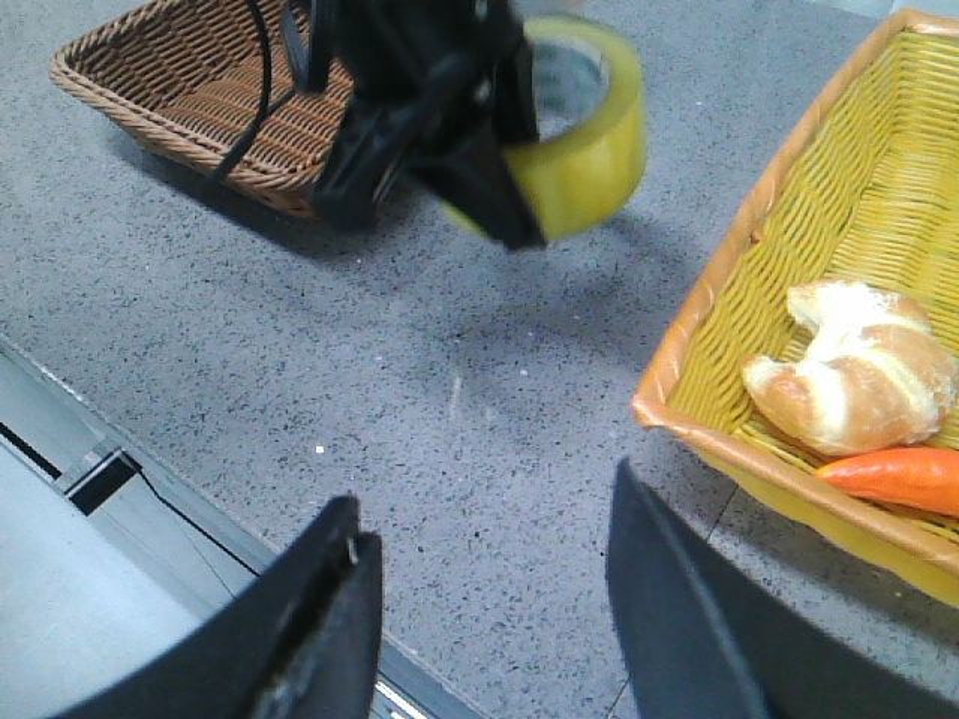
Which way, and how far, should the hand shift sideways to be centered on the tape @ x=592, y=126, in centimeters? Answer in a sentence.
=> Taken left-right from the claw, the tape @ x=592, y=126 is located 4.6 centimeters right.
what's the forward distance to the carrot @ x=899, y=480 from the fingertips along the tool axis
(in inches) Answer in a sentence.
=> The remaining forward travel before the fingers are even with the carrot @ x=899, y=480 is 6.6 inches.
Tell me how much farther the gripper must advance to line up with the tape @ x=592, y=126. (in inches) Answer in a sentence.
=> The axial distance from the jaws to the tape @ x=592, y=126 is 9.2 inches.
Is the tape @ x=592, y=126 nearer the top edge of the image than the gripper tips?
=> Yes.
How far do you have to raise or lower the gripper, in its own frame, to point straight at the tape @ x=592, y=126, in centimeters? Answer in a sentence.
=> The TCP, moving up or down in the gripper's frame to center on the tape @ x=592, y=126, needs to go 4.6 centimeters up.
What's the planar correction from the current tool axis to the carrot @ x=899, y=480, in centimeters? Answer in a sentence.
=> The alignment correction needed for the carrot @ x=899, y=480 in the end effector's frame is 16.9 centimeters right and 8.9 centimeters down.
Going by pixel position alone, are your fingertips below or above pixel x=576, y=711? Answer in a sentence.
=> The fingertips appear above pixel x=576, y=711 in the image.
